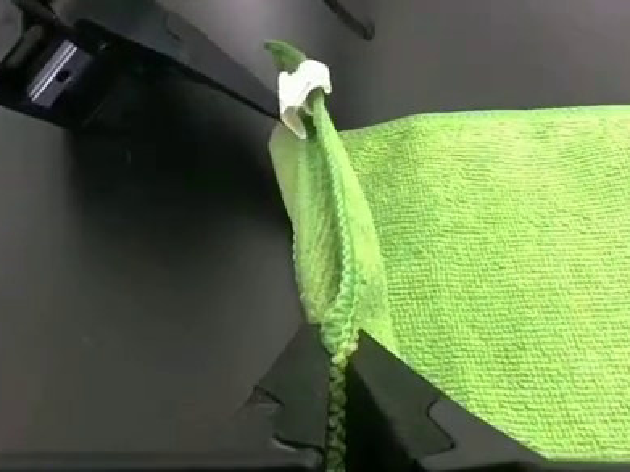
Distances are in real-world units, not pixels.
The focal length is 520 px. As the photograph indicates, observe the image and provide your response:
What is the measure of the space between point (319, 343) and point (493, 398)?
0.267 ft

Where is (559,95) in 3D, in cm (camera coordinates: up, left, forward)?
(5.7, -9.9, 21.8)

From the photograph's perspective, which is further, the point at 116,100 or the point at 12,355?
the point at 116,100

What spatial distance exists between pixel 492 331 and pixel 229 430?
12.0 cm

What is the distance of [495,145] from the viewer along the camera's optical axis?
0.662 ft

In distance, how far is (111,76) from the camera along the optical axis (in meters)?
0.208

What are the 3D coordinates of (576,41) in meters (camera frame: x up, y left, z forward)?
(0.085, -0.113, 0.236)

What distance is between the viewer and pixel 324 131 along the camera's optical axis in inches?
6.14

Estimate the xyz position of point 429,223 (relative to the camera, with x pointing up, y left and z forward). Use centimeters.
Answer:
(0.4, -3.9, 18.5)

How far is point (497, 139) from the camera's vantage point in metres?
0.203

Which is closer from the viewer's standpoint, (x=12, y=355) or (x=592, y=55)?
(x=12, y=355)

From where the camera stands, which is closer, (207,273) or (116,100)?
(207,273)

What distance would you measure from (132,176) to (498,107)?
5.95 inches

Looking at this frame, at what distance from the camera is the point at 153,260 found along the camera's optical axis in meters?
0.188

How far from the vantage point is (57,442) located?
0.153 meters

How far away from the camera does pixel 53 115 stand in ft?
0.695

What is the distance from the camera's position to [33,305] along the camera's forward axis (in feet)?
0.591

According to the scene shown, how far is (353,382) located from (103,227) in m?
0.146

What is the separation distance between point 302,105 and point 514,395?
10.5 cm

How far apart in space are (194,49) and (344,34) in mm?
95

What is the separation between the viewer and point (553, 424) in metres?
0.146
